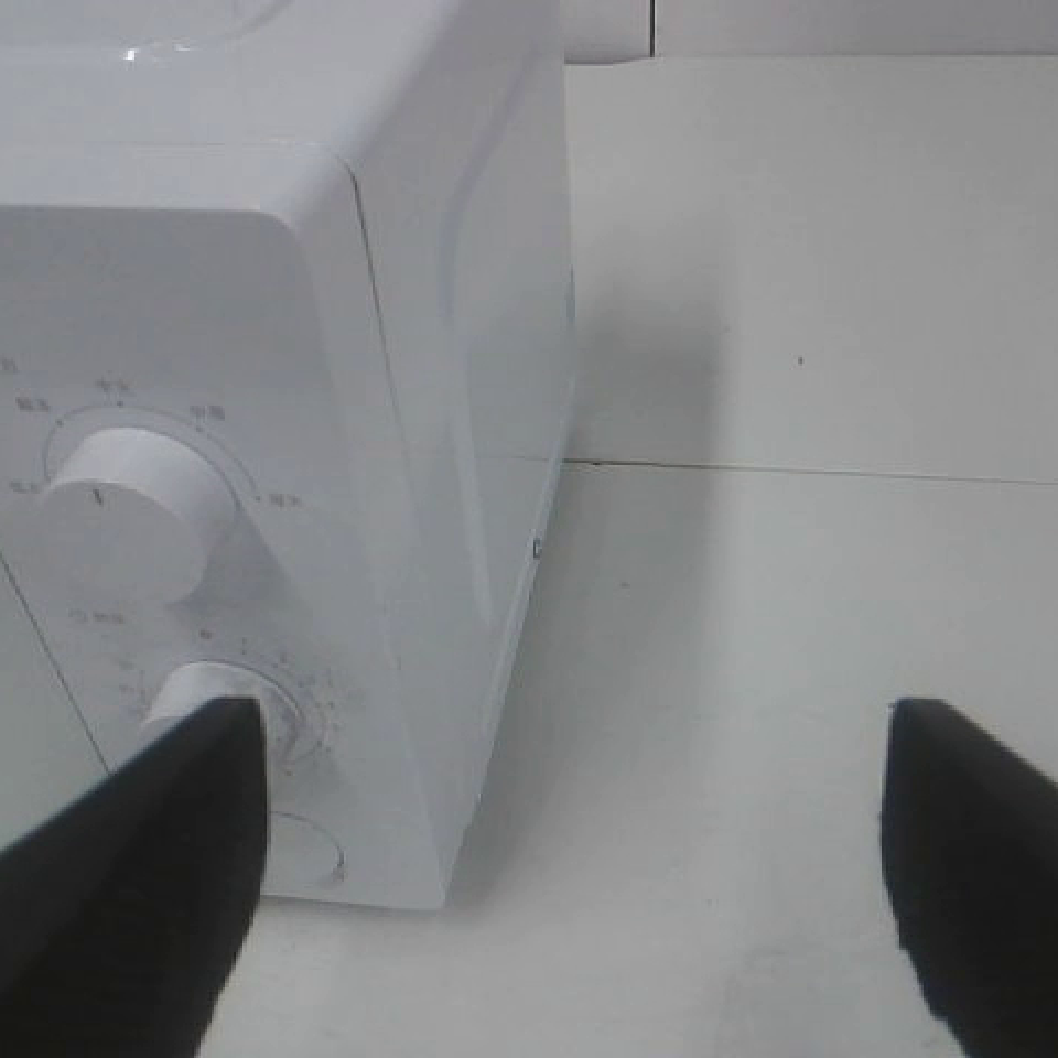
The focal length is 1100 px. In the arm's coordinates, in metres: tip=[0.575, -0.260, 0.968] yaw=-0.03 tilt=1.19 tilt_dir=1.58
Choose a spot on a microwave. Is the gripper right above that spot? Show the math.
Microwave: at (404, 289)
Going straight down, the gripper lands: below the picture
Error right in the picture ≈ -0.042 m
Error up in the picture ≈ 0.160 m
Picture right, in the arm's axes = (cos(yaw), sin(yaw)) = (cos(-0.03), sin(-0.03)) = (1.000, -0.030)
Picture up, in the arm's axes = (-sin(yaw), cos(yaw)) = (0.030, 1.000)
Move = error right × picture right + error up × picture up = -0.042 × (1.000, -0.030) + 0.160 × (0.030, 1.000) = (-0.037, 0.161) m
New position = tip + move = (0.575, -0.260) + (-0.037, 0.161) = (0.538, -0.099) m
Distance to move = √((-0.037)² + 0.161²) = 0.165 m
Lined up (within 0.02 m)? 0.165 ≥ 0.02, so no
